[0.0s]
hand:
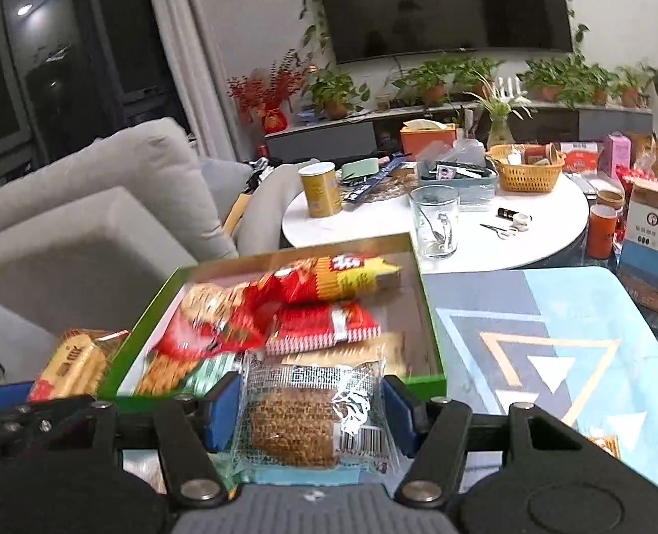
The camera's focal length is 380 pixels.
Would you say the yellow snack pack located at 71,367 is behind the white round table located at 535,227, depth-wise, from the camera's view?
No
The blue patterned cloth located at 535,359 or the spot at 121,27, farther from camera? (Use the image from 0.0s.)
The spot at 121,27
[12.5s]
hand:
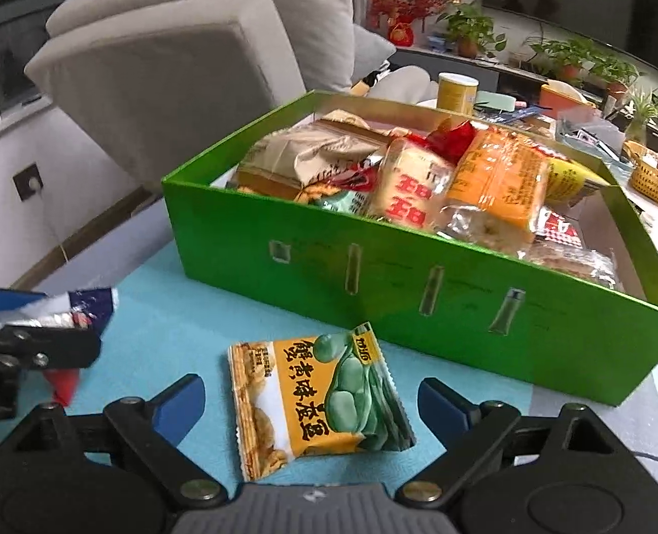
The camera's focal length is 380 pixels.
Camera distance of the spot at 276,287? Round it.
About 0.2 metres
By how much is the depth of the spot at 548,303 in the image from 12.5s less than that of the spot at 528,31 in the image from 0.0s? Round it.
1.6 metres
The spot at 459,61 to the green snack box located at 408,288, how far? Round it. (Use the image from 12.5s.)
About 2.2 metres
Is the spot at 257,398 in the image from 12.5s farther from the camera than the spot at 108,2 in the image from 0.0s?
No
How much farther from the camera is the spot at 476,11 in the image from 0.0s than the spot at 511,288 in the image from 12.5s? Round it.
1.7 metres
